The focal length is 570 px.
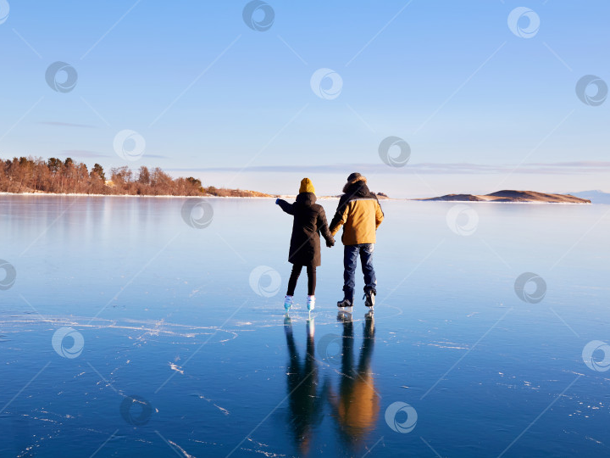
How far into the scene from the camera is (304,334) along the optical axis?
24.5ft

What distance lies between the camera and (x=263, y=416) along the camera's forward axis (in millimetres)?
4560

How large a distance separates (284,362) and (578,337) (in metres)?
4.05

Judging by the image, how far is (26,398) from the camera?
15.9 ft

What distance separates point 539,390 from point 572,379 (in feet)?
2.02

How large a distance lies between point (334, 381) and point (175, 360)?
178cm

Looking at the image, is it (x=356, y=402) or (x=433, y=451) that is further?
(x=356, y=402)

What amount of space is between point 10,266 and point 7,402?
8963 mm

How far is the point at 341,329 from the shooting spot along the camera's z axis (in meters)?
7.81

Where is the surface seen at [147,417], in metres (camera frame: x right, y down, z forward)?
(-1.24, 1.48, 4.48)

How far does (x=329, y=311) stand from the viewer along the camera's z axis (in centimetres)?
903

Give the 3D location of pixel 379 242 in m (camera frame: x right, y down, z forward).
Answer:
(2.93, 0.52, 22.08)

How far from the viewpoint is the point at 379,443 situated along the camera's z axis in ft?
13.5

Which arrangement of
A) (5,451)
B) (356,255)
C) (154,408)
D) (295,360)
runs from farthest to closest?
(356,255) → (295,360) → (154,408) → (5,451)

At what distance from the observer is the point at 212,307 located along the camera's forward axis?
29.7 feet

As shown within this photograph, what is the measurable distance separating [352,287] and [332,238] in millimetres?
866

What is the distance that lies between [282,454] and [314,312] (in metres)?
5.08

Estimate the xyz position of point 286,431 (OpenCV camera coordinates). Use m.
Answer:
(-0.14, 1.53, 4.28)

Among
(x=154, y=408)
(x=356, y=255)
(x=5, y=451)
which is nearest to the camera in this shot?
(x=5, y=451)

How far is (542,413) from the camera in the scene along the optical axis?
4771mm

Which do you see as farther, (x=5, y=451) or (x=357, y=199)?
(x=357, y=199)

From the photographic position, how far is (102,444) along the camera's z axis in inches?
158

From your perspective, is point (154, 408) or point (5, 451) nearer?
point (5, 451)
